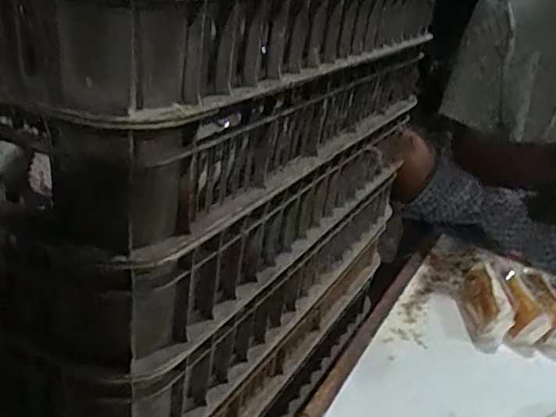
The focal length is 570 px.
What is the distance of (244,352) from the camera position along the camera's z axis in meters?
0.500

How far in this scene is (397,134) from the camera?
2.367ft

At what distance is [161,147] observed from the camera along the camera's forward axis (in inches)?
12.40

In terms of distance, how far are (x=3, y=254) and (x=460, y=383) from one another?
0.585m

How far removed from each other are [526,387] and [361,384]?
234 millimetres

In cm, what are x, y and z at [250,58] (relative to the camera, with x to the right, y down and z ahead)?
(-1.8, -9.7, 37.0)

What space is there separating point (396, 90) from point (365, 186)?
0.414ft

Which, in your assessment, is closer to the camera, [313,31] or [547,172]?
[313,31]

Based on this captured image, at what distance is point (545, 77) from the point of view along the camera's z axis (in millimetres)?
1077

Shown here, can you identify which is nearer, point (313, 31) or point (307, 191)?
point (313, 31)

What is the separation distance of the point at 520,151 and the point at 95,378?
99.2cm

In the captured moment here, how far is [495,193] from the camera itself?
119.3cm

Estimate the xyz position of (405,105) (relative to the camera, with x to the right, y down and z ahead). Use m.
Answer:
(0.165, -0.134, 0.737)

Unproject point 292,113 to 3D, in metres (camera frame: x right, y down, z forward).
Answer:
(0.011, -0.073, 0.437)

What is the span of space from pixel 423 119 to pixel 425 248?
0.354 meters

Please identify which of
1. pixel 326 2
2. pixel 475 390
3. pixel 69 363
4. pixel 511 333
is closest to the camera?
pixel 69 363

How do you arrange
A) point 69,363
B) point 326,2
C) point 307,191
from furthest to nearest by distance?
point 307,191
point 326,2
point 69,363

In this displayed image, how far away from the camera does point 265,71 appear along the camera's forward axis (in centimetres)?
39.2

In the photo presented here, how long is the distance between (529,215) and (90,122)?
1092 mm

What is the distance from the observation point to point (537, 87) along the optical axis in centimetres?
108.3

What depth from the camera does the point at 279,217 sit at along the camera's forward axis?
0.483 metres

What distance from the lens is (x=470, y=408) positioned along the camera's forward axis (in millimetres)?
700

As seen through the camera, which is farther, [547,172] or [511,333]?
[547,172]
